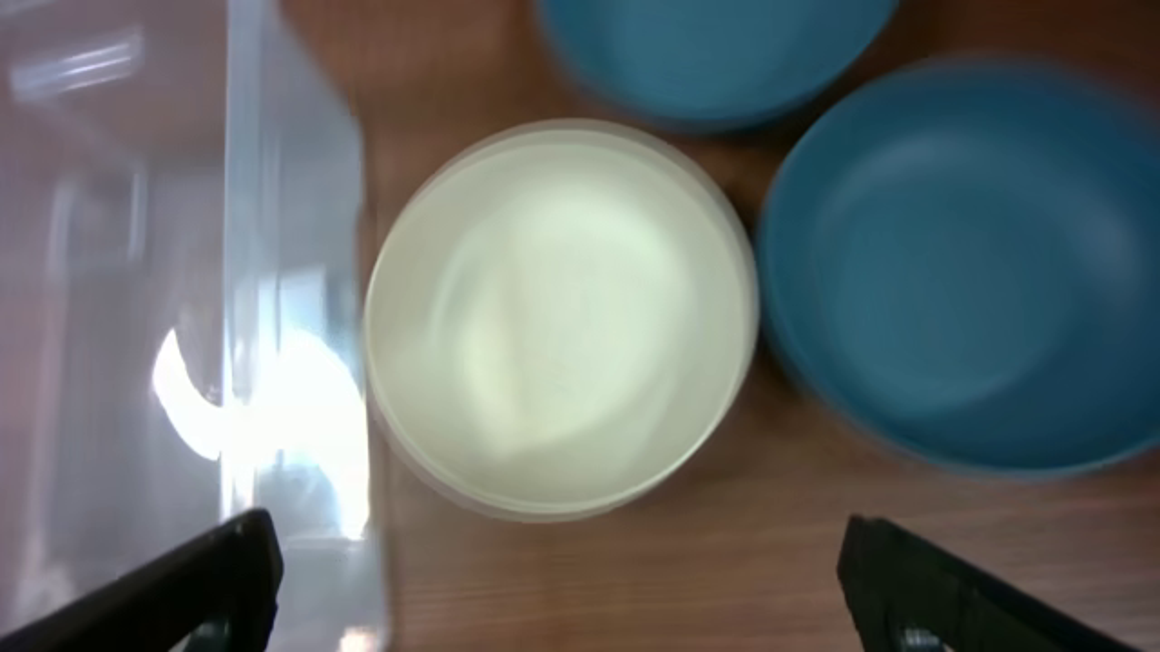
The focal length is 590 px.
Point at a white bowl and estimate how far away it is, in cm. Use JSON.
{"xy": [562, 325], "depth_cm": 35.1}
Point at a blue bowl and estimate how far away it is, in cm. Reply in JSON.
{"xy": [961, 229], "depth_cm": 32.1}
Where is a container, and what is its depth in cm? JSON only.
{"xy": [183, 419], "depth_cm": 37.8}
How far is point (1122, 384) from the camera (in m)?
0.281
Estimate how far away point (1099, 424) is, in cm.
27.4
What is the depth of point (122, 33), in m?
0.472
